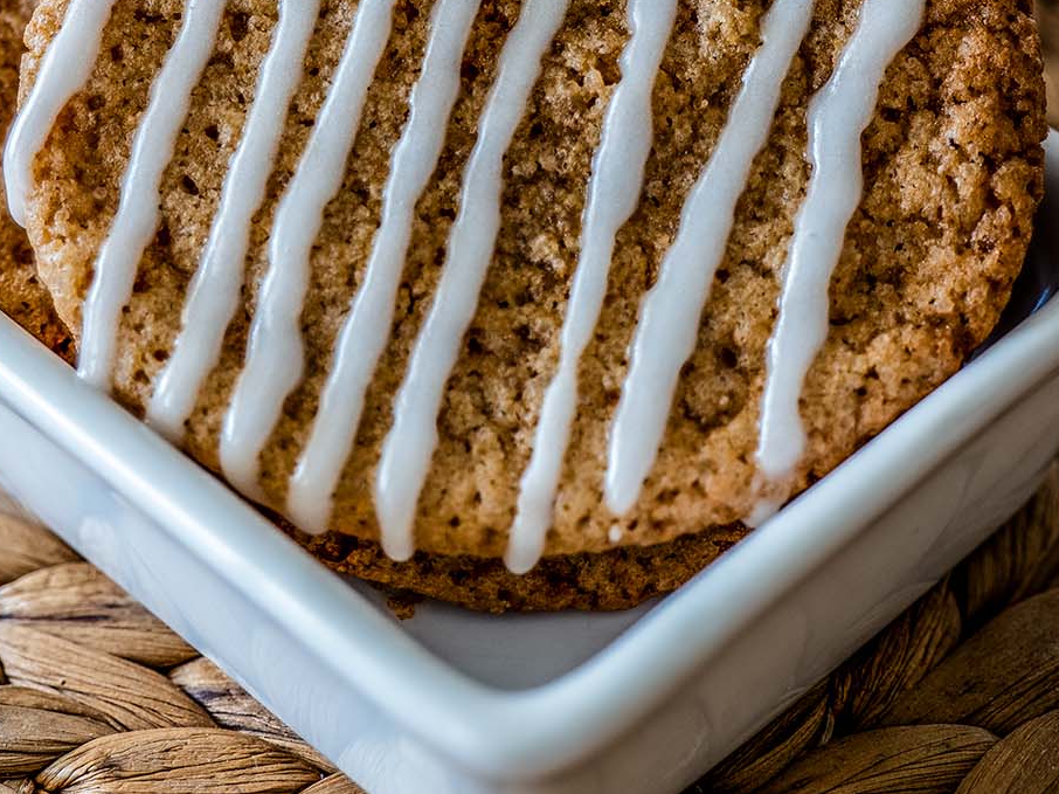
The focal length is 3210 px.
Prompt: Work out how far the white glaze stripe @ (506,109) is from the camera's viewpoint. Answer in millimetres. Roughly is fine.
Response: ~269 millimetres

